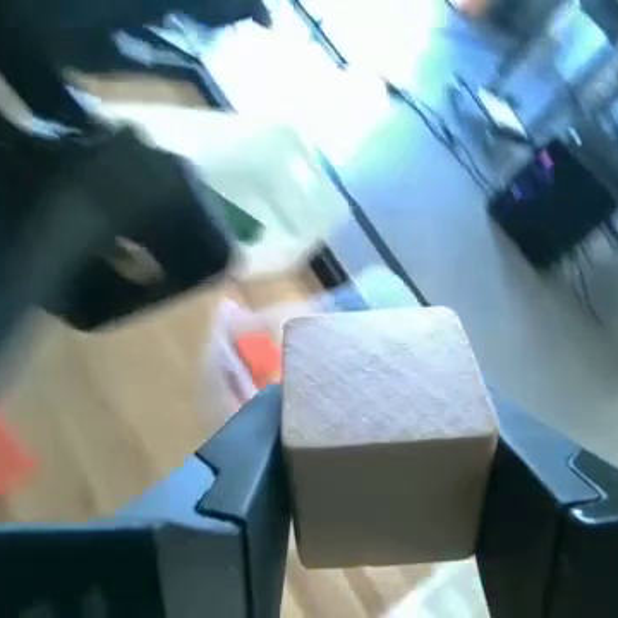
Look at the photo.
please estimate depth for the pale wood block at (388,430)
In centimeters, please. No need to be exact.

Its depth is about 8 centimeters.

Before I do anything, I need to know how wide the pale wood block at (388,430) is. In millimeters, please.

Roughly 29 millimeters.

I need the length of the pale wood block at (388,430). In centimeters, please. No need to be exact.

That's around 4 centimeters.

